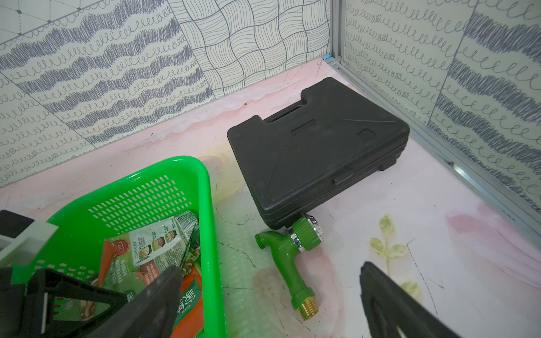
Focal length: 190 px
sideways offset the green tap at <292, 263> vs gripper
Use mm.
=> 29 millimeters right, roughly.
does the black case at <316, 152> fall within 500 millimeters of gripper tips
Answer yes or no.
=> yes
How far forward must the end effector still travel before its fingertips come level with the green tap at <292, 263>? Use mm.
=> Roughly 94 millimeters ahead of the tips.
